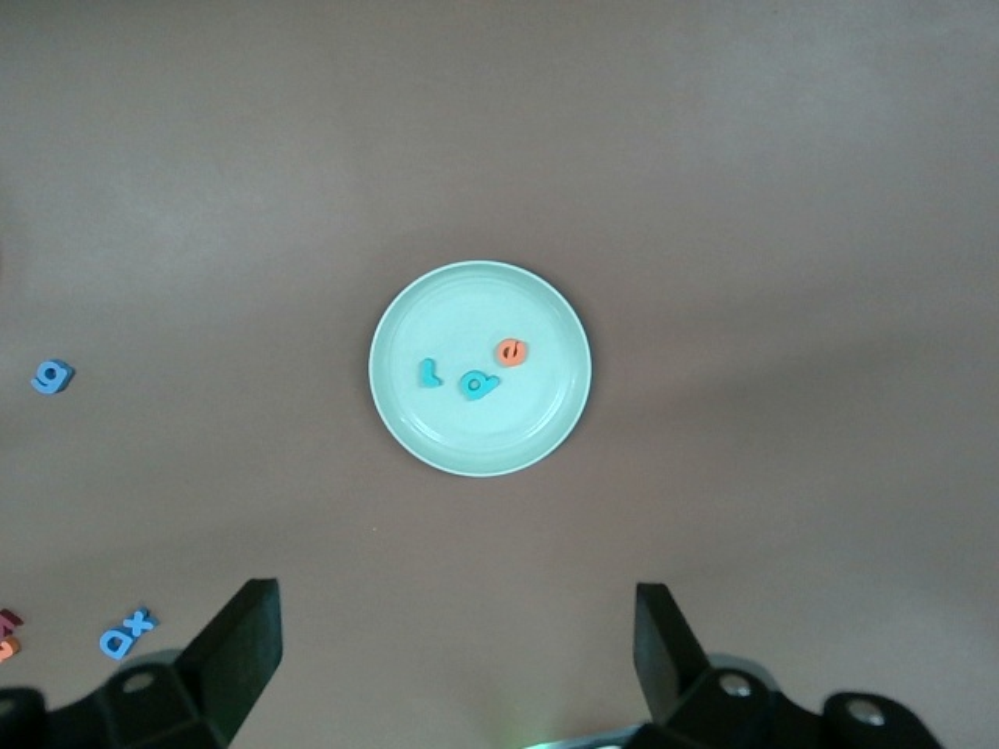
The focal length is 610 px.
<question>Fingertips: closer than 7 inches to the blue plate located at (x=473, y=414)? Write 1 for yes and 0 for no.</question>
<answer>0</answer>
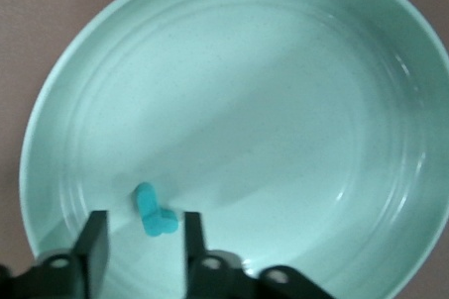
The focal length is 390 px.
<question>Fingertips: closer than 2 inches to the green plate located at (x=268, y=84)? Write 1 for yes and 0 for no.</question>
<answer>0</answer>
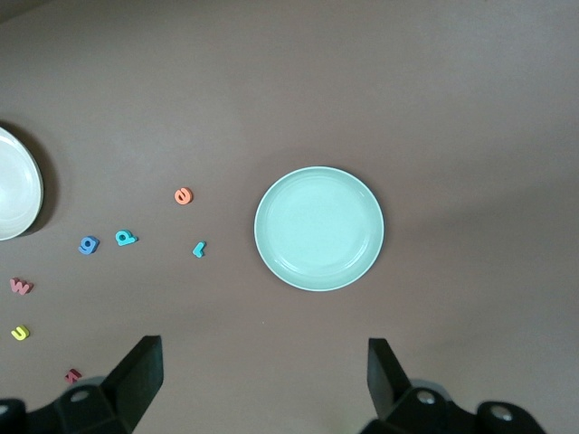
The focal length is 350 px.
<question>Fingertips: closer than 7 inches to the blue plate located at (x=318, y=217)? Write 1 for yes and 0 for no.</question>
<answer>0</answer>
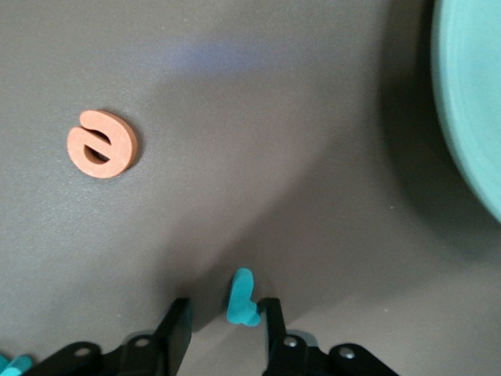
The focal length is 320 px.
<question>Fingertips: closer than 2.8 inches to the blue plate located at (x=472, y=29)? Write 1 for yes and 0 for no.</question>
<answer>0</answer>
